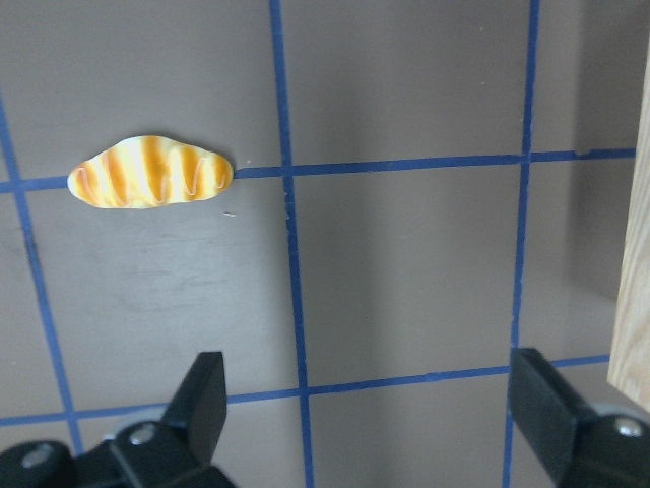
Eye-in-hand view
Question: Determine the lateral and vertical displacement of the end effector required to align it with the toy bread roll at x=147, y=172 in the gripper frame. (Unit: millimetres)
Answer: left by 181 mm / up by 45 mm

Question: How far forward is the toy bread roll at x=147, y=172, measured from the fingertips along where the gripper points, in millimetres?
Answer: roughly 271 mm

